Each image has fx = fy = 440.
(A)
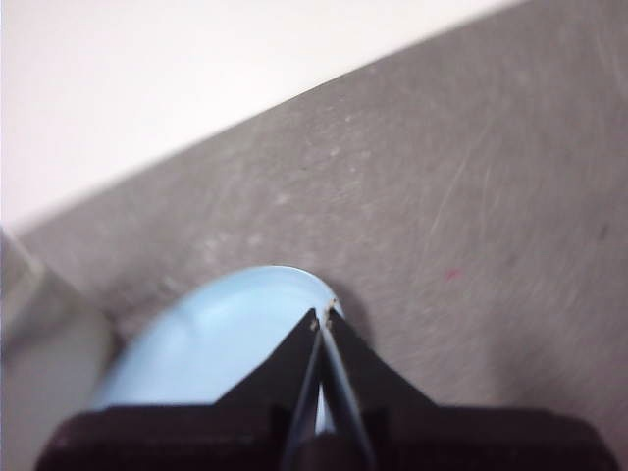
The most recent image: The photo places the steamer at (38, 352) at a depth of 11.6 inches.
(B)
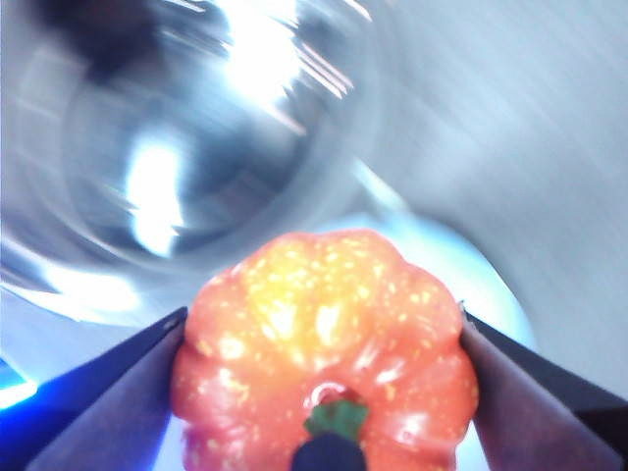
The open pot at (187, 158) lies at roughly 12.6 inches from the camera.
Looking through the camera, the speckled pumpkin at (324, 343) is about 4.1 inches away.
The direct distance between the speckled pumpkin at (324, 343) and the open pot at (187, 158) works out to 9.9 inches.
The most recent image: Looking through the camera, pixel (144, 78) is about 11.9 inches away.
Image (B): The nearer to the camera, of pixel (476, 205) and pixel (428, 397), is pixel (428, 397).
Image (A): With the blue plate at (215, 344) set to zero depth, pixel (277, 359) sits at -9.8 inches.
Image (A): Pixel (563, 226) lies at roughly 10.9 inches from the camera.
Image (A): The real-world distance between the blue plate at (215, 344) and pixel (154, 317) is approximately 4.3 inches.
